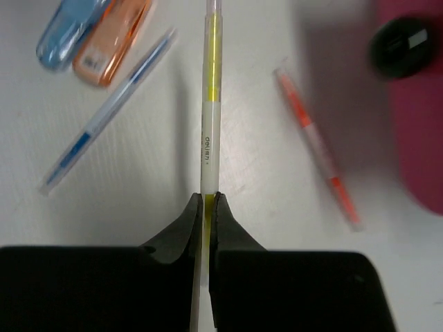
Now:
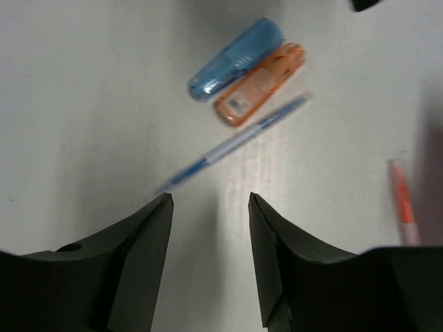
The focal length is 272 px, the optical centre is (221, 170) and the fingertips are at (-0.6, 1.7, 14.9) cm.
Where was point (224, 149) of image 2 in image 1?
[103, 115]
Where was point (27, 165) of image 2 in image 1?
out of view
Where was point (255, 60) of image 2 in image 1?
[97, 8]
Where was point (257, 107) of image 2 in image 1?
[120, 59]
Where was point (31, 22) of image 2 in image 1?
out of view
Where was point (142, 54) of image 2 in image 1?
out of view
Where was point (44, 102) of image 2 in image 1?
out of view
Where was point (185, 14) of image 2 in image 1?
out of view
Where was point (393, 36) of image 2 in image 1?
out of view
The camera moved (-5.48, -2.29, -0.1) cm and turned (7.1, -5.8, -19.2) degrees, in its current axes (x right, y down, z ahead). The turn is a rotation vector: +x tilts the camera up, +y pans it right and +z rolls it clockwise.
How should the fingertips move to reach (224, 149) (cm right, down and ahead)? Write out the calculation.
In image 1: (103, 115)
Lens distortion: small
Without the rotation = (103, 115) rotated by (-7.1, 5.8, 19.2) degrees = (154, 121)
Shift in x = 154 − 224 = -70 px
Pixels from centre = 154 − 221 = -67 px
Depth = (focal length × move right − pixels from centre × move ahead) ÷ shift = (272 × (-5.48) − (-67) × (-0.1)) ÷ (-70) = (-1490.56 − 6.7) ÷ (-70) = -1497.26 ÷ (-70) = 21.4 cm
Right of the camera = (x − centre x) × depth ÷ focal length = (224 − 221) × 21.4 ÷ 272 = 0.2 cm
Down from the camera = (y − centre y) × depth ÷ focal length = (149 − 170) × 21.4 ÷ 272 = -1.7 cm
Offset = (right, down, depth) − fingertips = (0.2, -1.7, 21.4) − (-0.6, 1.7, 14.9) = (0.8, -3.4, 6.5) cm
Would the fingertips close on that exact spot? no
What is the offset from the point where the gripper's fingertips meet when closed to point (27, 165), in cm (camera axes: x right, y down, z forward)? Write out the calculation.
In image 1: out of view, so can't triangulate
Estimated depth ≈ 19.8 cm
Right of the camera ≈ -14.4 cm
Down from the camera ≈ -0.3 cm
Offset = (right, down, depth) − fingertips = (-14.4, -0.3, 19.8) − (-0.6, 1.7, 14.9) = (-13.8, -2.0, 4.9) cm
Would the fingertips close on that exact spot? no
